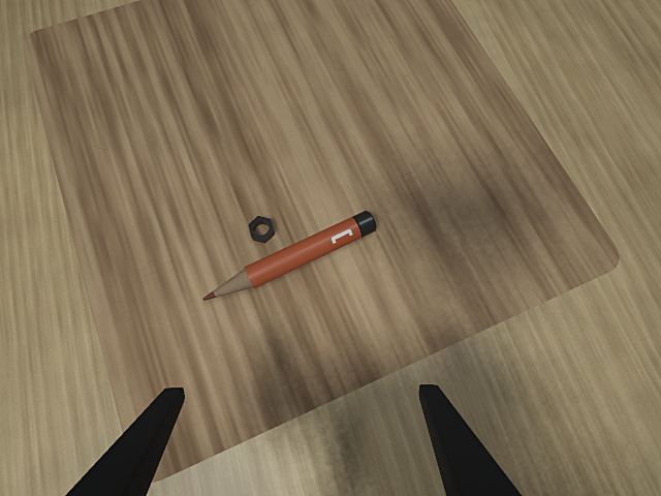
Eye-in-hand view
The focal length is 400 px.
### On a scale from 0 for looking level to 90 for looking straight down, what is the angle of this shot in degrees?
73 deg

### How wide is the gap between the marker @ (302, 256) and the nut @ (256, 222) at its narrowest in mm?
10 mm

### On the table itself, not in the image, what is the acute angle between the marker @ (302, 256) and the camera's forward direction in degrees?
59 deg

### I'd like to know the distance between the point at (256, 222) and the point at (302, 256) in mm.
35 mm

